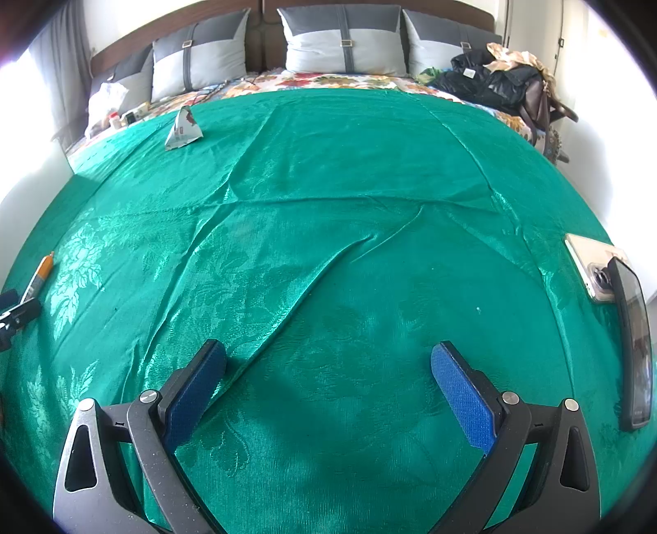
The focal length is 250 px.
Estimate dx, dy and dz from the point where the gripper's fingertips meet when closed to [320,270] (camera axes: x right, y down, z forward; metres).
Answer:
(-0.003, -0.037, 0.010)

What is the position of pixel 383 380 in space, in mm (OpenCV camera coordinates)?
(26, 48, 103)

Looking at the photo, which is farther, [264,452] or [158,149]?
[158,149]

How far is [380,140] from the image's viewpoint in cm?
23.9

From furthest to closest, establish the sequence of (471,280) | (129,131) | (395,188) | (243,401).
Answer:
1. (129,131)
2. (395,188)
3. (471,280)
4. (243,401)

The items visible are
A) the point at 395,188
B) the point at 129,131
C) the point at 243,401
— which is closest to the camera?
the point at 243,401

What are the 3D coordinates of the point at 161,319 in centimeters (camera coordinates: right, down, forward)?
(-9.3, 2.7, 12.1)

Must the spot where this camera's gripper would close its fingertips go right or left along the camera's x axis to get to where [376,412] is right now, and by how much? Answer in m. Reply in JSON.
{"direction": "right", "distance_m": 0.021}

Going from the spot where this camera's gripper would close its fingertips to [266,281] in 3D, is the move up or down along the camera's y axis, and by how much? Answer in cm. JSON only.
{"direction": "up", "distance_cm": 3.1}

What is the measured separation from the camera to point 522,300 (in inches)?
4.79

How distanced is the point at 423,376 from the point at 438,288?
0.167 feet

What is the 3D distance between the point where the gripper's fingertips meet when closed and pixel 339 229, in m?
0.07

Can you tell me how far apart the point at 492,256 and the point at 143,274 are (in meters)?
0.24

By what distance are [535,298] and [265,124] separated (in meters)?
0.33

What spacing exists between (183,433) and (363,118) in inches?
13.63

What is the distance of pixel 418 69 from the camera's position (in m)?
0.82

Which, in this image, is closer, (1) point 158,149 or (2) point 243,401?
(2) point 243,401

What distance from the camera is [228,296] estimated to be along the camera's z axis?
130 millimetres

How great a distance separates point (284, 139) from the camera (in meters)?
0.24

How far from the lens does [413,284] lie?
0.433ft

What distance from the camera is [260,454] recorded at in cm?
8.4

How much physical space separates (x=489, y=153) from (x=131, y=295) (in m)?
0.38

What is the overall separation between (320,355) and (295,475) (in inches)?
2.24

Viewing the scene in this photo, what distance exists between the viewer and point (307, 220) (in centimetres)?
16.3

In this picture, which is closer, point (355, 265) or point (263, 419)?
point (263, 419)

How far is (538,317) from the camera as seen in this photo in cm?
11.4

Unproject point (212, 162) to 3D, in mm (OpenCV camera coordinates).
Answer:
(-115, -113, 224)
